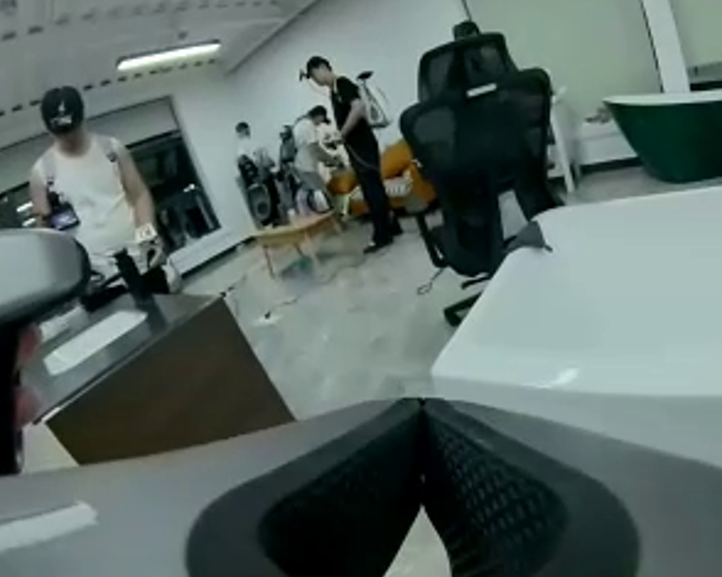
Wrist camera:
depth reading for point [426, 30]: 294 cm
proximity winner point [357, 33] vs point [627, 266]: Point [627, 266]
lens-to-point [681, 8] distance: 159 cm
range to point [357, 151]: 284 cm
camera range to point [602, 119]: 241 cm
